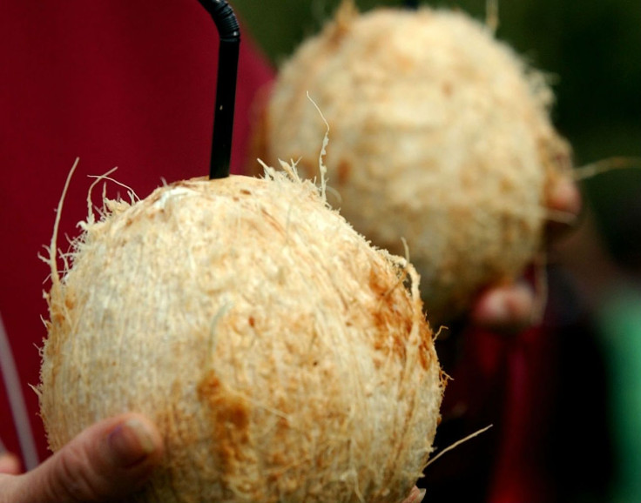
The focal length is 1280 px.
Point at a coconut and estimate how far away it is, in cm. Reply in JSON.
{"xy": [244, 345], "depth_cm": 34.9}
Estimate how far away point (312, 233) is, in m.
0.38
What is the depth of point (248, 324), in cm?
35.2
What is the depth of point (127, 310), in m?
0.36
